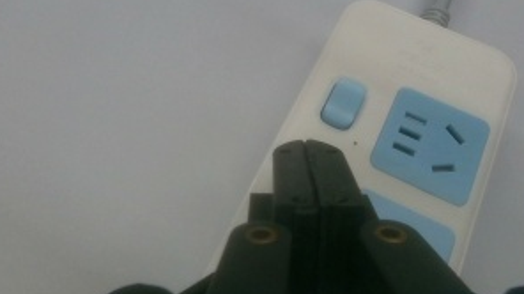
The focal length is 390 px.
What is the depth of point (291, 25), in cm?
18.8
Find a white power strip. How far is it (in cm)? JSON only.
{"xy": [418, 128], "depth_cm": 13.7}
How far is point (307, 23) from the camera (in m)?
0.189
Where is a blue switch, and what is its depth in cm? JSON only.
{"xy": [342, 101], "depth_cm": 13.9}
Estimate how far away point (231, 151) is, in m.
0.165
